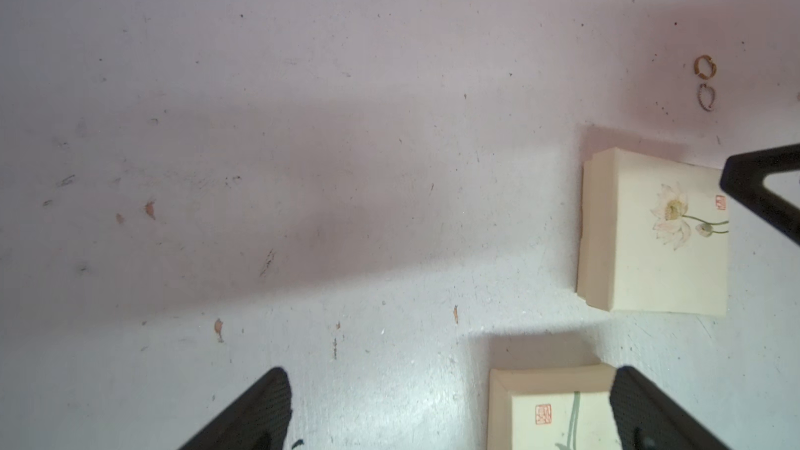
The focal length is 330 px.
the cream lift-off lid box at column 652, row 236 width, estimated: 3.6 inches.
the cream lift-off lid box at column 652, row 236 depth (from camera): 7.6 inches.
